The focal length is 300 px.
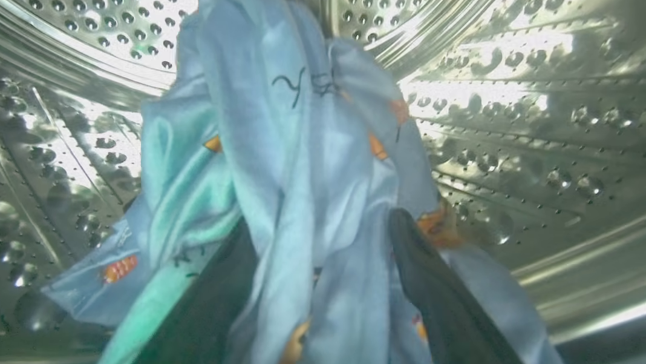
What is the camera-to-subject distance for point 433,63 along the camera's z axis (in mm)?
265

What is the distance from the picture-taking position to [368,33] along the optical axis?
0.273m

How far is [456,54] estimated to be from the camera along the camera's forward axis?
0.827 ft

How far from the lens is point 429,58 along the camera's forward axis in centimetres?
26.8

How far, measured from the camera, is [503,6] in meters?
0.227

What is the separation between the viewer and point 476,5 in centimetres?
23.8

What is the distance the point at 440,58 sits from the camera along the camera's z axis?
26.2 centimetres
